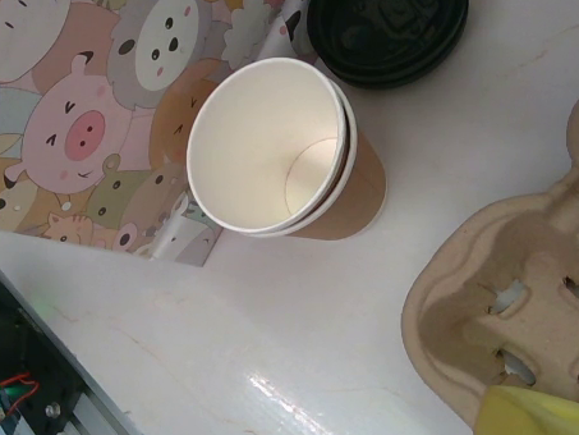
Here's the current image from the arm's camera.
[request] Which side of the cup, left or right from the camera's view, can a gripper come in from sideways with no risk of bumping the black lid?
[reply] Left.
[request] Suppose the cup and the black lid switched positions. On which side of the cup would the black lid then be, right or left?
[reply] Left.
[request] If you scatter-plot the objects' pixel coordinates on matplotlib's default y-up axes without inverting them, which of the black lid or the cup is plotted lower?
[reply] The black lid.
